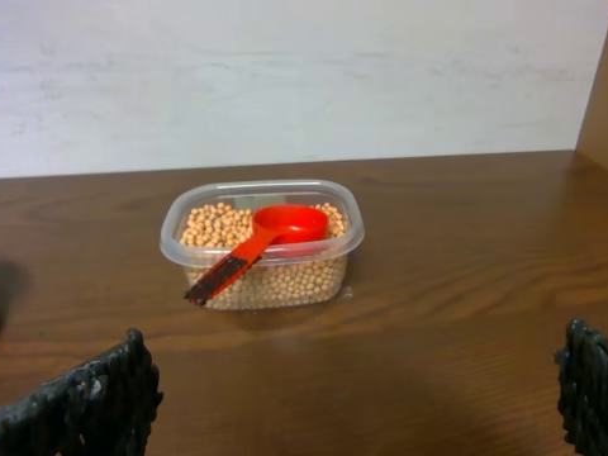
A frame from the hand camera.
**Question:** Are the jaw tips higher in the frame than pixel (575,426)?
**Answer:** yep

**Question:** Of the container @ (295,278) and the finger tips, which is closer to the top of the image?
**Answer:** the container @ (295,278)

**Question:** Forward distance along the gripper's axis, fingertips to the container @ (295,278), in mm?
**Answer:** 205

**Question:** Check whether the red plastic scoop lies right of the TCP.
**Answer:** nope

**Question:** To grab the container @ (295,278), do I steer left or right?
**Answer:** left

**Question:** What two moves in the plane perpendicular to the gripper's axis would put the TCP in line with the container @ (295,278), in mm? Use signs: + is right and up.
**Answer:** (-43, -100)

